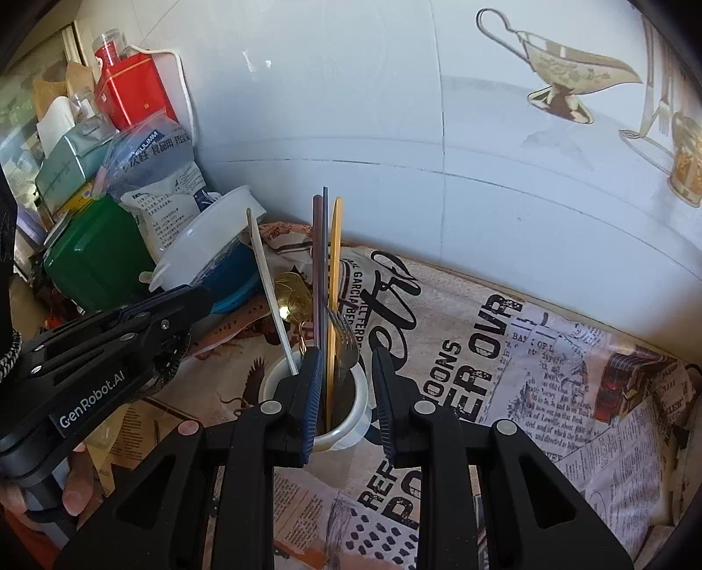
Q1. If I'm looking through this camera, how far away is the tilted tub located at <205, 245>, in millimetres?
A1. about 269 mm

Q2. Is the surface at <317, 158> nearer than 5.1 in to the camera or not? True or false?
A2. false

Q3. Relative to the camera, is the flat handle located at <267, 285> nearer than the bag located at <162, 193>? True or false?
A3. true

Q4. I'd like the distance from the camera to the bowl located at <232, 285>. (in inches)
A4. about 14.0 in

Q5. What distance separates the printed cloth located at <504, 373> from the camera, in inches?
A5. about 10.2 in

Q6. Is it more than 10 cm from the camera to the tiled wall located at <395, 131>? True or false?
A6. true

